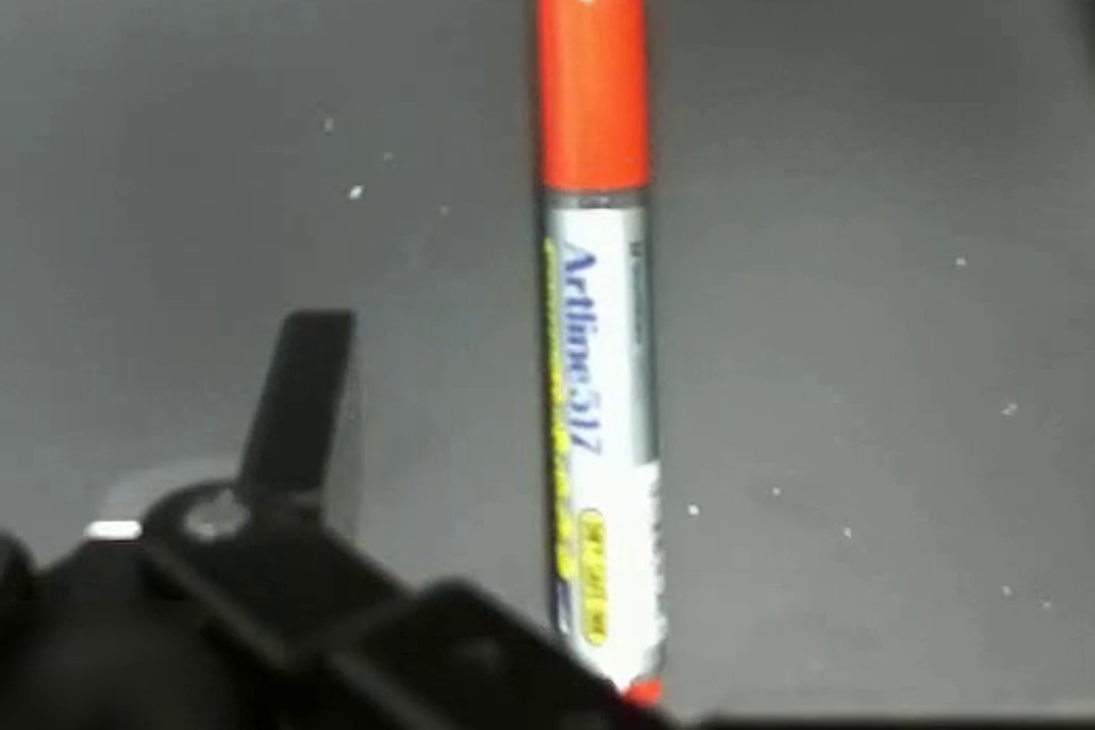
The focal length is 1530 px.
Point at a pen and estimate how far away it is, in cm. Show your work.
Location: (610, 616)
Edge pixels: (546, 320), (646, 317)
Span in pixels = sqrt((646 - 546)^2 + (320 - 317)^2) = 100 px
Real span: about 1.7 cm
Distance = focal length * real span / span in pixels = 1530 * 1.7 / 100 = 26.0 cm
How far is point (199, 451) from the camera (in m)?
0.283
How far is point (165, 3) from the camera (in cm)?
27.1
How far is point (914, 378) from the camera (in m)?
0.285
